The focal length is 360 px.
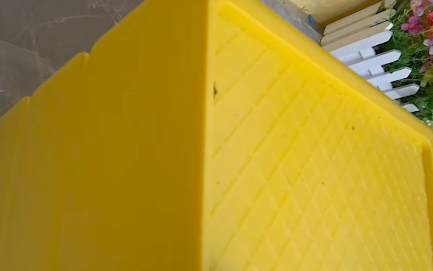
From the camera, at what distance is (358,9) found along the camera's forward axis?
0.65 meters

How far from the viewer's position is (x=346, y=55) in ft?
2.03

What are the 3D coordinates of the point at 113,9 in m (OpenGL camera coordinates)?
(-0.102, 0.114, -0.341)

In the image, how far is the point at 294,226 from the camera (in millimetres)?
117

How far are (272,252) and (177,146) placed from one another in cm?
4.2

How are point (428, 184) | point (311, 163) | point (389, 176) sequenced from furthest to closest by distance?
1. point (428, 184)
2. point (389, 176)
3. point (311, 163)

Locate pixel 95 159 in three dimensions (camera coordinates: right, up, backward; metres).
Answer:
(-0.042, -0.008, -0.119)

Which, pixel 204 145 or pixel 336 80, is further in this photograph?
pixel 336 80

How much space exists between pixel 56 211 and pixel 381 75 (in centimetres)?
59.1

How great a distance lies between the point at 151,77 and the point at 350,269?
0.10 m

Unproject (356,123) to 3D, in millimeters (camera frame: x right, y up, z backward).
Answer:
(58, 4, -161)

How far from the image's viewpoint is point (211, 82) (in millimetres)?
91

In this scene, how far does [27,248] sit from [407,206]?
0.18 metres

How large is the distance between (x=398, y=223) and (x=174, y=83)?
13.0cm

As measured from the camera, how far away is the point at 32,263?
14.2cm

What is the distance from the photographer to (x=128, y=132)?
10.8 centimetres

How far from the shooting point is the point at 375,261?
0.499ft

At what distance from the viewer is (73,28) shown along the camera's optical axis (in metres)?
0.31

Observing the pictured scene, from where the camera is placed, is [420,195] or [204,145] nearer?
[204,145]

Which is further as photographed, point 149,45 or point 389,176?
point 389,176

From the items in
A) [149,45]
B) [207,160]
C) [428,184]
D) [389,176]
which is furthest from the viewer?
[428,184]

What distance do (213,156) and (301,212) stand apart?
0.04m

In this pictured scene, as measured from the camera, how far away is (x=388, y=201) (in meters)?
0.17
